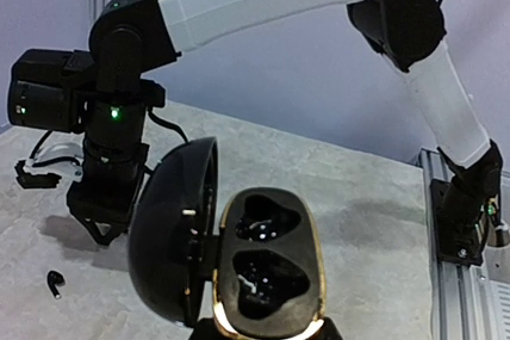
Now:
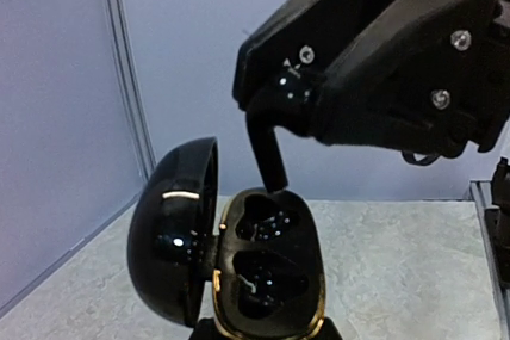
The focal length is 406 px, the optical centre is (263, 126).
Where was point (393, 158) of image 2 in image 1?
[350, 107]
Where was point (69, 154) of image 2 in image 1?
[22, 24]
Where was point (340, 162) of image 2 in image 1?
[297, 95]
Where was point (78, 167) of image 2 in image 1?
[27, 40]
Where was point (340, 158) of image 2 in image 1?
[298, 90]
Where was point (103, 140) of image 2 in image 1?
[59, 17]
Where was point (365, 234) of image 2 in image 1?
[309, 171]
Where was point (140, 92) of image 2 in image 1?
out of view
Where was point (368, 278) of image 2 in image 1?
hidden
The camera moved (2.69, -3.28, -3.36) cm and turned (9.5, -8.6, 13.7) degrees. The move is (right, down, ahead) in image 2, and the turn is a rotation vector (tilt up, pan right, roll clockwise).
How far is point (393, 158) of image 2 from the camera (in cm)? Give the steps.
In image 1: (350, 107)
Lens distortion: too large to triangulate
Depth by eye ~ 76.8 cm
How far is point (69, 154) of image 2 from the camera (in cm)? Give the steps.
In image 1: (22, 24)
Lens distortion: too large to triangulate
Depth by eye ~ 74.6 cm
